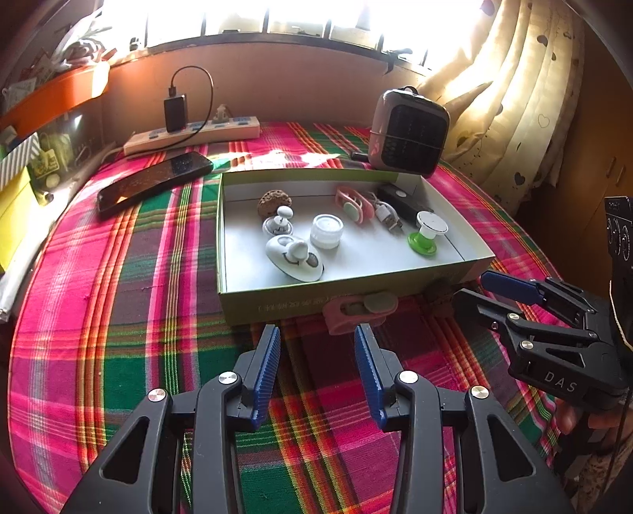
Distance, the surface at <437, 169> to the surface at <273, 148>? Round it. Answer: 32 centimetres.
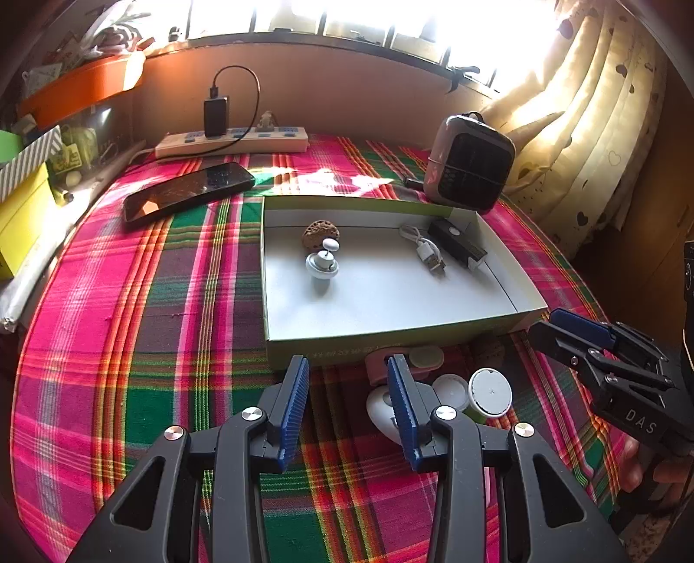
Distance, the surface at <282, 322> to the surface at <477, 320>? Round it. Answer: 13 centimetres.
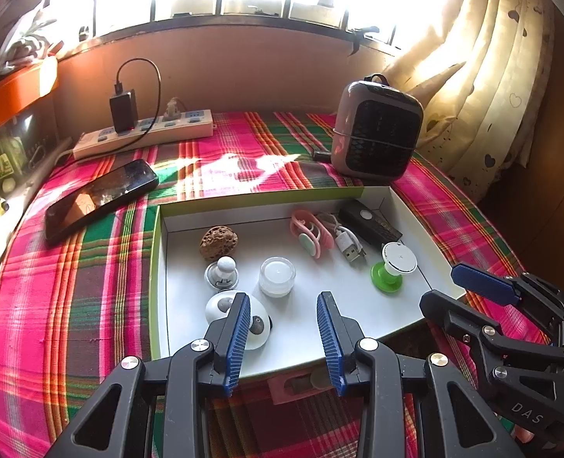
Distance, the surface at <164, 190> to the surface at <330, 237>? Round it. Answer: 19 centimetres.
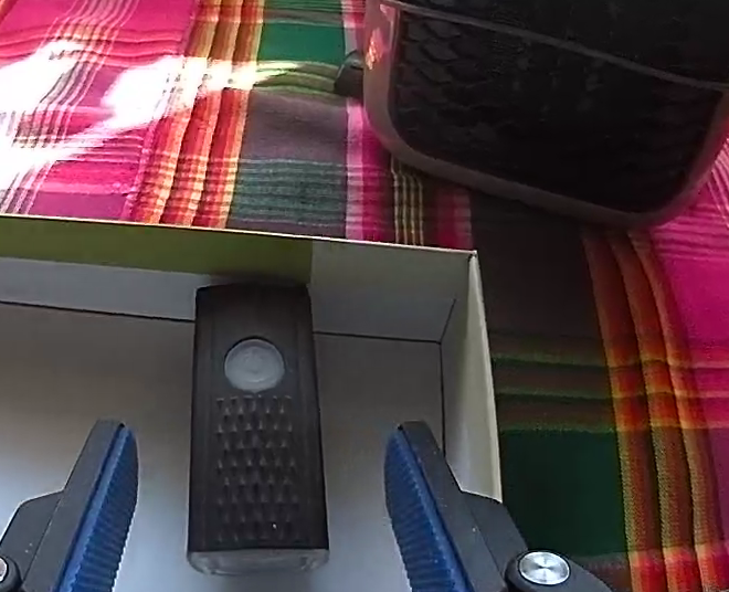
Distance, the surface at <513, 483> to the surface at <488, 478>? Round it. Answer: 4 centimetres.
